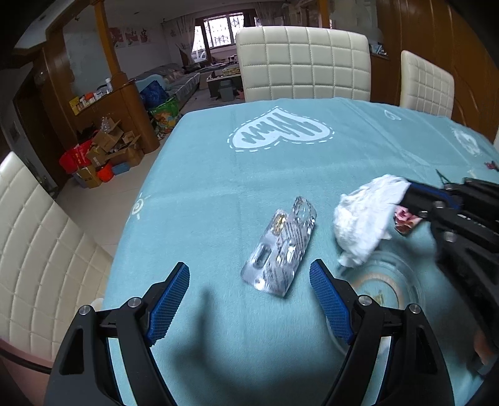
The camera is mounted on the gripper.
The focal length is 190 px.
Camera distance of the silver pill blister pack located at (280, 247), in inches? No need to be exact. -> 5 inches
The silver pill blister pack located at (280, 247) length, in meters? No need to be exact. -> 0.08 meters
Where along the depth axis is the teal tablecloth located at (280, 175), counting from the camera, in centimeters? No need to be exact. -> 21 centimeters
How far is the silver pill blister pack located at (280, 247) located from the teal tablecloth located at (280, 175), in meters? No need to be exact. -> 0.11 meters
